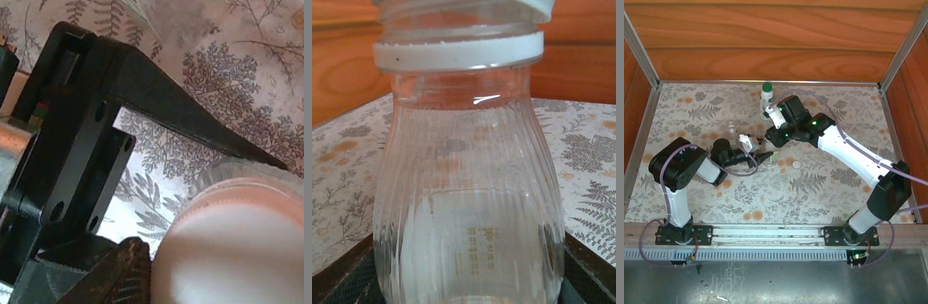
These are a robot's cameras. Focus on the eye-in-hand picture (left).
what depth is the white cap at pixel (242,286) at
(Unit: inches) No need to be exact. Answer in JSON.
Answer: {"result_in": 4}
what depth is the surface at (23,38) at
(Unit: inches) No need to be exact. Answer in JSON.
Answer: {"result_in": 14}
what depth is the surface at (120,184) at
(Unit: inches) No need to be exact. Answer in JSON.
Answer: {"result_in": 13}
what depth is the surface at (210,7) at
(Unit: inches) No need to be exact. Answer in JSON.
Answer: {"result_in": 13}
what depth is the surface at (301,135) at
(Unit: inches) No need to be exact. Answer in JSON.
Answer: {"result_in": 11}
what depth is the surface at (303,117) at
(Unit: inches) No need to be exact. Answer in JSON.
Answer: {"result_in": 11}
